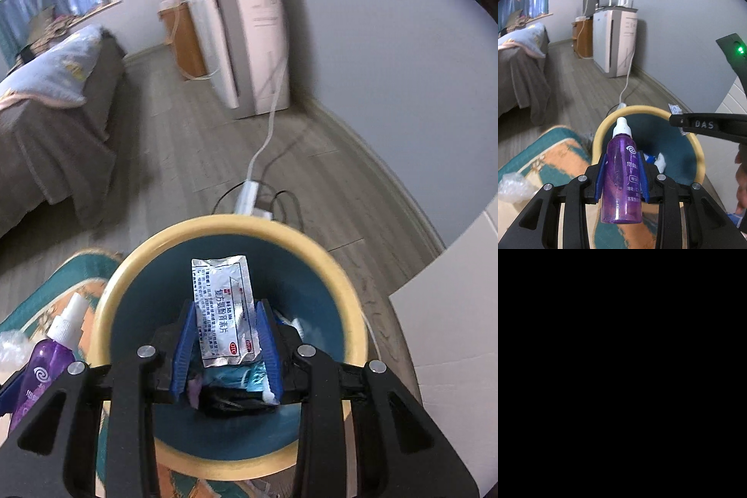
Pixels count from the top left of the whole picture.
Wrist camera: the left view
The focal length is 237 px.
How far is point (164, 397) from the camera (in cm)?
6.3
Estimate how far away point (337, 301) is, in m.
0.202
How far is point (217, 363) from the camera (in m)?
0.107
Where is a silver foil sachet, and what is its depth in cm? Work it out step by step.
Pixel: (224, 307)
Edges: (218, 259), (232, 365)
Size in the image = sqrt((232 - 218)^2 + (365 - 259)^2) = 107 px
Physical size ≈ 5.5 cm
Depth = focal length * physical size / size in the image = 237 * 5.5 / 107 = 12.2 cm
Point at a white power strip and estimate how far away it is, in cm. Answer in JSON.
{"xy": [249, 196], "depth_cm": 50.6}
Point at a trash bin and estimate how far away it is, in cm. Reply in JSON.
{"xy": [351, 307], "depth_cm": 18.7}
